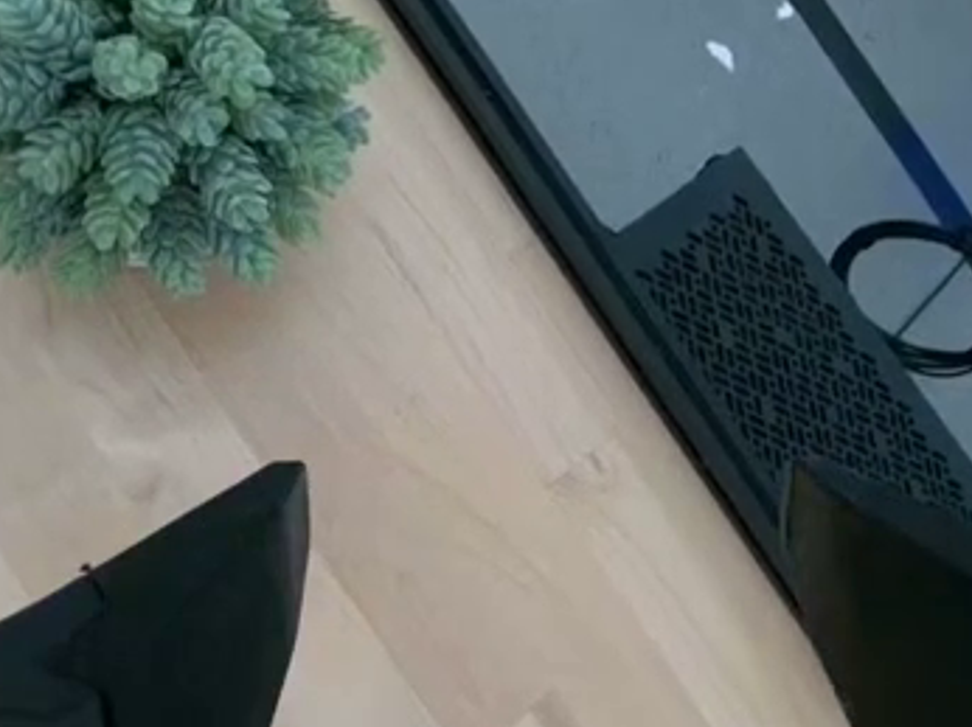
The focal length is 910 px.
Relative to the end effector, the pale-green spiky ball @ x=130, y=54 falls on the left.
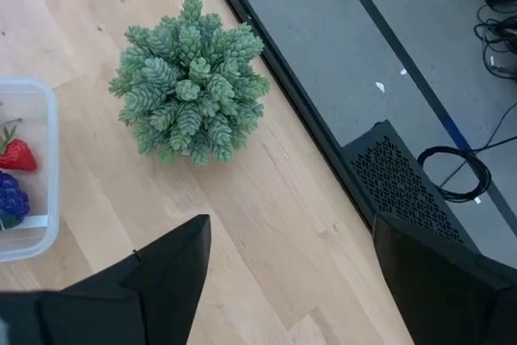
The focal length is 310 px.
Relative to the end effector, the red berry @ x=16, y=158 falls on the left.
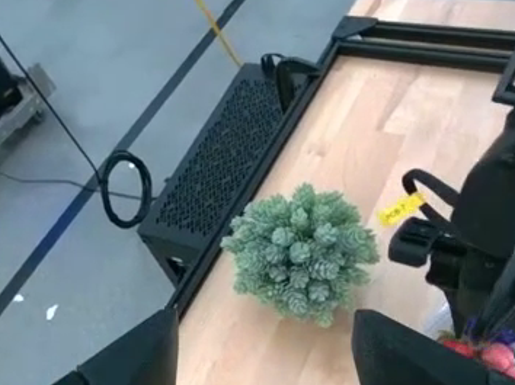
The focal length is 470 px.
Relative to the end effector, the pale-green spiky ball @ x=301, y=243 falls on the right.
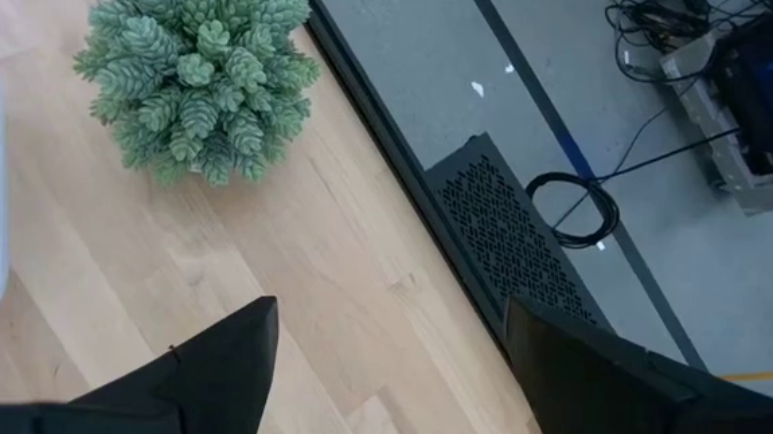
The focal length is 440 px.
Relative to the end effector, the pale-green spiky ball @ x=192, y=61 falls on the left.
